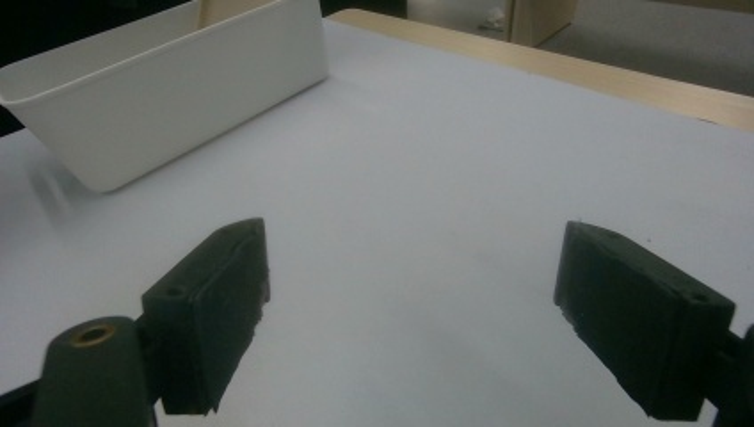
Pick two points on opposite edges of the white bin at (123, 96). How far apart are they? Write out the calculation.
Real size ≈ 25.4 cm
Edge pixels: (36, 135), (322, 36)
Apparent size = √((322 - 36)² + (135 - 36)²) = 303 px
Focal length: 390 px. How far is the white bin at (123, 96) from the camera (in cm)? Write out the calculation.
Depth = focal length · real size / apparent size = 390 · 25.4 / 303 = 32.7 cm
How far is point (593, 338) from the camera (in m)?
0.085
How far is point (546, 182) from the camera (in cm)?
27.7
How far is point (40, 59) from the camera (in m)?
0.340
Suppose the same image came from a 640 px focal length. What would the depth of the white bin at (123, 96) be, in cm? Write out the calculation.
Depth = focal length · real size / apparent size = 640 · 25.4 / 303 = 53.7 cm
